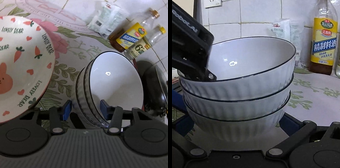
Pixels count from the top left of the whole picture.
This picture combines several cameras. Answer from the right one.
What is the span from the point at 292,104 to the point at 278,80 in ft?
0.509

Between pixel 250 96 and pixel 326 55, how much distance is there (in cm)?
34.3

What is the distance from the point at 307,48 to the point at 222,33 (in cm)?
33.0

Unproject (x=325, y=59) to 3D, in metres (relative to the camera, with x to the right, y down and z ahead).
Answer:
(0.202, -0.069, 0.342)

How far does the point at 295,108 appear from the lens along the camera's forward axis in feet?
0.695

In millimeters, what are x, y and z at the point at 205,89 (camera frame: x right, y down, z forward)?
(-29, 3, 72)

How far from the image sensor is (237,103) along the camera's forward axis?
76 millimetres

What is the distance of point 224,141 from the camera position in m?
0.144

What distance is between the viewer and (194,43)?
0.249 ft

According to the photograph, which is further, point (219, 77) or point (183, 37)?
point (219, 77)

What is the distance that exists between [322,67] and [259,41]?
27.7 cm

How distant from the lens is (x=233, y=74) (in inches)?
6.26

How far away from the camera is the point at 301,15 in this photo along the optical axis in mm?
370

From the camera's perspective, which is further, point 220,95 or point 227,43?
point 227,43

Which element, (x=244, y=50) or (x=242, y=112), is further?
(x=244, y=50)

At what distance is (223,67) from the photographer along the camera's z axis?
6.14 inches

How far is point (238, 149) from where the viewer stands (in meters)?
0.136
